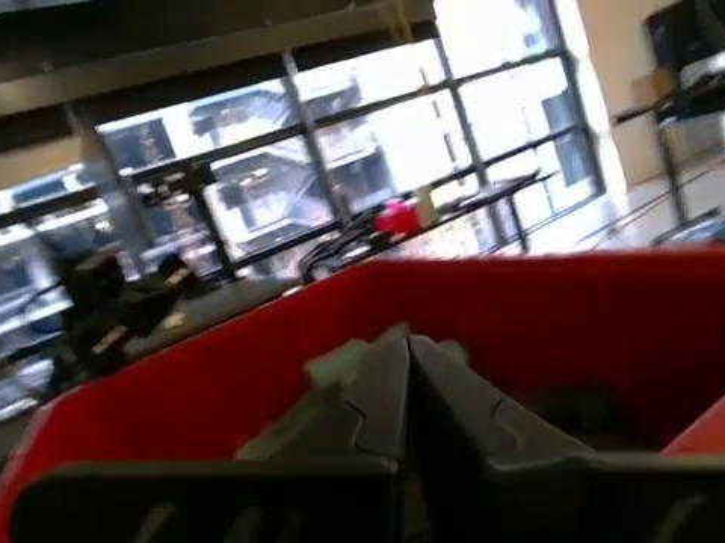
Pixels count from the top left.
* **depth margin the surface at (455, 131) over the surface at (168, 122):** 1.00 m
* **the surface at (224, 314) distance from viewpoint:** 1.21 m
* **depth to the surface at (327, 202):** 4.36 m
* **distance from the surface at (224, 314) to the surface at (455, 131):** 4.06 m
